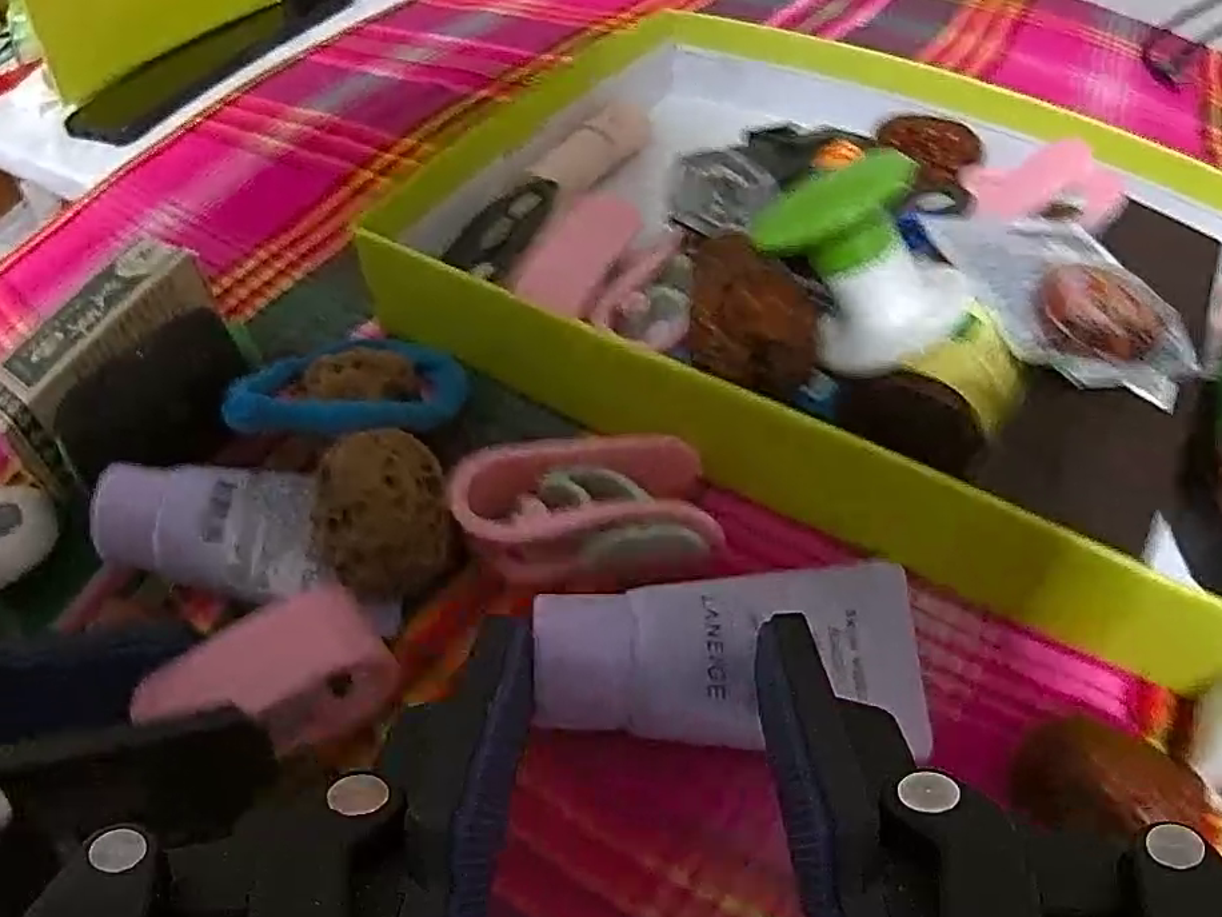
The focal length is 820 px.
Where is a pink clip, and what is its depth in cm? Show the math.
Pixel: (626, 527)
Edge pixels: (459, 524), (692, 504)
Apparent size = √((692 - 459)² + (524 - 504)²) = 234 px
Physical size ≈ 4.3 cm
Depth = focal length · physical size / apparent size = 820 · 4.3 / 234 = 15.1 cm
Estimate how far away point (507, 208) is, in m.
0.21
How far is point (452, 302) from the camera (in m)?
0.18
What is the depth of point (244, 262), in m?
0.24
